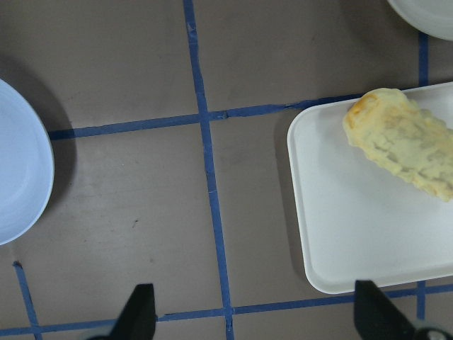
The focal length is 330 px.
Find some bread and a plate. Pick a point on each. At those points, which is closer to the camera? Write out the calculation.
Bread: pixel (400, 136), depth ≈ 31.4 cm
Plate: pixel (370, 227), depth ≈ 38.0 cm
Compare the depths: 31.4 < 38.0
Closer to the camera: bread
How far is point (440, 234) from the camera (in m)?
0.381
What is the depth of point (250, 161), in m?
0.368
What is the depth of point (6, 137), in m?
0.366
